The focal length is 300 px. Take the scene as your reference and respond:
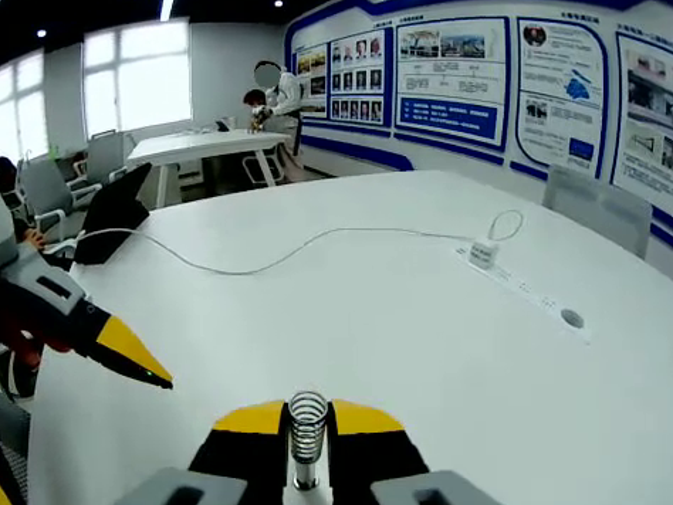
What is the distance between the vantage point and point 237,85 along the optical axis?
3986 mm

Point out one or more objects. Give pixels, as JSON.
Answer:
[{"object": "small silver coil spring", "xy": [304, 431]}]

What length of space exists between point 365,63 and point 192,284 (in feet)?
10.76

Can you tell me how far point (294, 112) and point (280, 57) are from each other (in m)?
2.70

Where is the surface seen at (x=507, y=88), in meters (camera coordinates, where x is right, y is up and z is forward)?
(1.262, 1.178, 1.660)

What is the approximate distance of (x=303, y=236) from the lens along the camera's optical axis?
19.08 inches

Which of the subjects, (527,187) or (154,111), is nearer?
(527,187)

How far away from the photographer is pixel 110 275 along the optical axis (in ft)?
1.13

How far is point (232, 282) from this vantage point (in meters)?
0.35

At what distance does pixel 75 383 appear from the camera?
17.8 cm

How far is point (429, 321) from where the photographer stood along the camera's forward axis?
0.31 metres

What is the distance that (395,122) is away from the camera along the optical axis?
273.3 cm

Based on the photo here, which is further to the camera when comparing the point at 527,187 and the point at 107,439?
the point at 527,187

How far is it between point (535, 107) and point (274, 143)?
191.7 centimetres

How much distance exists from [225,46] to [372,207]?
4.64 m

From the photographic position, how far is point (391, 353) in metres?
0.26

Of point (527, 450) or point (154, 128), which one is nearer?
point (527, 450)

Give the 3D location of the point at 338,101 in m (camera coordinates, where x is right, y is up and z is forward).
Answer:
(0.058, 1.876, 3.374)
